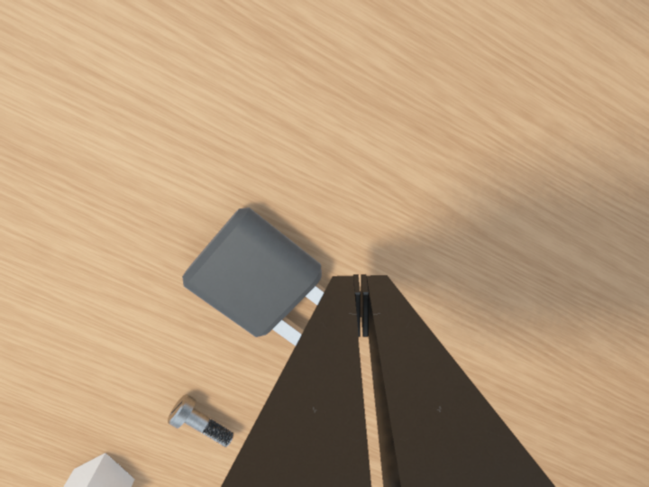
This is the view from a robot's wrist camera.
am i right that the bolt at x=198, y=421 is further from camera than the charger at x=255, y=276 yes
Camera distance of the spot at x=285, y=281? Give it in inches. approx. 7.2 in
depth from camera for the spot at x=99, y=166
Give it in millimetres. approx. 181 mm
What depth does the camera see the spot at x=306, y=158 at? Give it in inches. approx. 7.0 in
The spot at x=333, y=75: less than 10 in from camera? yes
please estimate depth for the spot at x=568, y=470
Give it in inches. approx. 9.6 in
